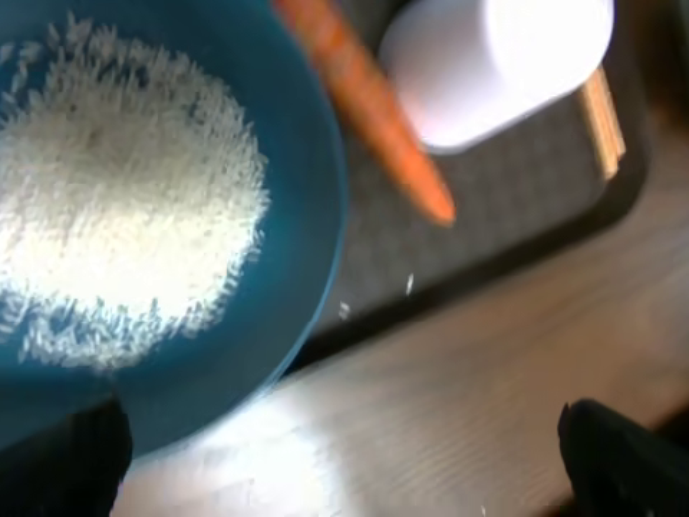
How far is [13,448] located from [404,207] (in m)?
0.199

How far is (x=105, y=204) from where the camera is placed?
0.199 m

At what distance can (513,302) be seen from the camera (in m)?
0.271

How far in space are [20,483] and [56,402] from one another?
0.158 m

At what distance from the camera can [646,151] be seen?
281mm

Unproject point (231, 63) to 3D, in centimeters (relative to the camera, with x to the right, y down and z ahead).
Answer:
(-4.9, -8.4, 20.1)

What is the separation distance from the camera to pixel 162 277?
21.0 cm

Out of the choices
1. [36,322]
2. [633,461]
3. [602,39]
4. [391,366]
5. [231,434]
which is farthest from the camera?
[391,366]

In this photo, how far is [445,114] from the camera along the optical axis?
0.208 meters

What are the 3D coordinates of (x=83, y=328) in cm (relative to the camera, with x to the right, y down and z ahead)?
(-11.4, 3.0, 20.2)

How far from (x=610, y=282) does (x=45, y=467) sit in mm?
308

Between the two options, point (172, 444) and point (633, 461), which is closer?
point (633, 461)

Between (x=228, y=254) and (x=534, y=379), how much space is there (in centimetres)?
19.5

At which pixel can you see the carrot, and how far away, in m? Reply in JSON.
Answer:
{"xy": [363, 117], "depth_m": 0.213}

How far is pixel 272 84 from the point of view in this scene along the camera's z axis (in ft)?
0.641

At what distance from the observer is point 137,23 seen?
0.642ft

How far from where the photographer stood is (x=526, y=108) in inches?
7.51

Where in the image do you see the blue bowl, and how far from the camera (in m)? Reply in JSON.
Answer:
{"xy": [299, 187], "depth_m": 0.206}

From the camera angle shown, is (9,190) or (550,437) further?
(550,437)

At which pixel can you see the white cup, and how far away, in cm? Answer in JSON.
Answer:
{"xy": [500, 58], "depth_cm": 16.5}
